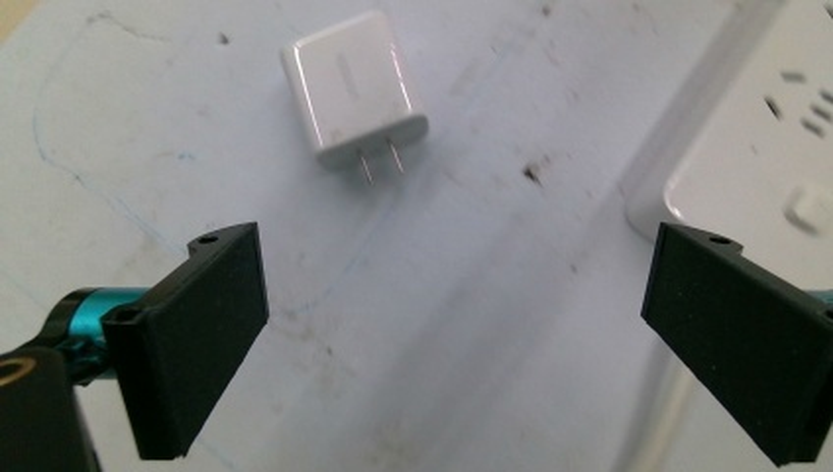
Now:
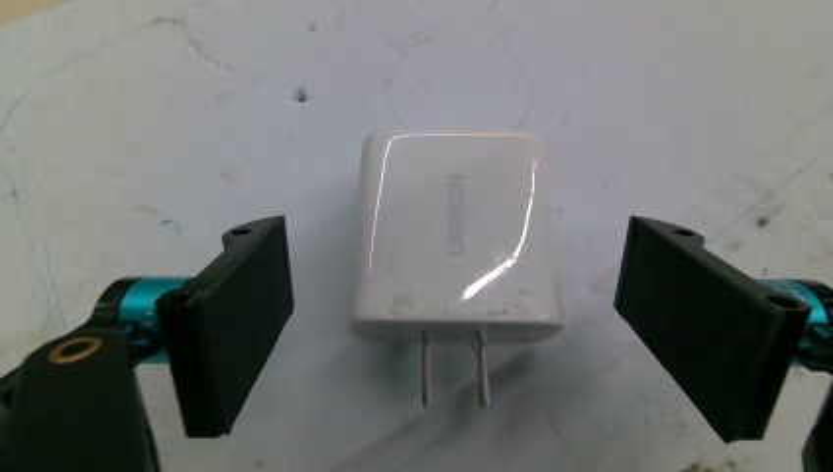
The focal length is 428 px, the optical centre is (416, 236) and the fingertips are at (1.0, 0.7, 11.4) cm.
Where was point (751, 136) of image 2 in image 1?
out of view
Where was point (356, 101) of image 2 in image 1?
[263, 28]
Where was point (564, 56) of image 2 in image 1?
out of view
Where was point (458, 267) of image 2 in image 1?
[358, 104]
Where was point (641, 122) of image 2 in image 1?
out of view
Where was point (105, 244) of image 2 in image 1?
[152, 184]
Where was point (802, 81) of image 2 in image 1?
out of view
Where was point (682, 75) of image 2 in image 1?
out of view
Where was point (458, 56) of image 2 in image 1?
out of view
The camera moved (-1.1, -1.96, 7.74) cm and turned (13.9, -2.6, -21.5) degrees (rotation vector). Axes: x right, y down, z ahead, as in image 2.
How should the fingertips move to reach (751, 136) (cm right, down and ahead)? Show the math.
Match in image 1: out of view, so can't triangulate
Estimated depth ~ 13.6 cm
Right of the camera ~ 10.8 cm
Down from the camera ~ -3.2 cm
Offset = (right, down, depth) - fingertips = (10.8, -3.2, 13.6) - (1.0, 0.7, 11.4) = (9.8, -3.9, 2.2) cm
Between the fingers? no
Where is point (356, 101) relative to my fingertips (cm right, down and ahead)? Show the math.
Match in image 1: (263, 28)
Lens distortion: small, but the parallax is too slight for a reliable depth
Estimated depth ~ 14.4 cm
Right of the camera = (x - centre x) * depth / focal length = (356 - 416) * 14.4 / 428 = -2.0 cm
Down from the camera = (y - centre y) * depth / focal length = (101 - 236) * 14.4 / 428 = -4.5 cm
Offset = (right, down, depth) - fingertips = (-2.0, -4.5, 14.4) - (1.0, 0.7, 11.4) = (-3.0, -5.2, 3.0) cm
Between the fingers? no
